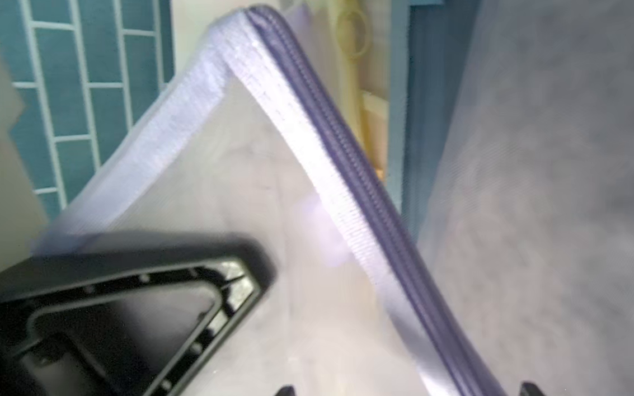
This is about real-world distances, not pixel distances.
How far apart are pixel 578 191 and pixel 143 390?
15.4cm

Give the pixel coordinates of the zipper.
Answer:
(350, 163)

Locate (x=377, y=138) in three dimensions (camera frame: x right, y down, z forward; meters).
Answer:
(0.036, -0.032, 0.214)

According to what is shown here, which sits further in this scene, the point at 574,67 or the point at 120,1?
the point at 120,1

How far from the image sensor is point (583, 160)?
119 millimetres

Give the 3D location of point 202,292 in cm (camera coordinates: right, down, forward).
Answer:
(-3.3, 2.6, 12.5)

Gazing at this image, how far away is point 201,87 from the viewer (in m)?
0.099

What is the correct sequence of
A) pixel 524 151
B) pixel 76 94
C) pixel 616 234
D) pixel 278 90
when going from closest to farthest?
1. pixel 278 90
2. pixel 616 234
3. pixel 524 151
4. pixel 76 94

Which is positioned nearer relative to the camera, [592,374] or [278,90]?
[278,90]

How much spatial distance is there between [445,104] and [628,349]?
0.117 metres

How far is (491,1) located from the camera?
0.139 metres

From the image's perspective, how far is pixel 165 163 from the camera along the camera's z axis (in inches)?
4.44

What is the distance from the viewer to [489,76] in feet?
0.477

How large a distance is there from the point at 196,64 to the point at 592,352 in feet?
0.530

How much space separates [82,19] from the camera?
0.493 meters

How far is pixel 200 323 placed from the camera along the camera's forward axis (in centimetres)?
12.7

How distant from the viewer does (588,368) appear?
131 mm

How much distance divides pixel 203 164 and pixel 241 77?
0.030m
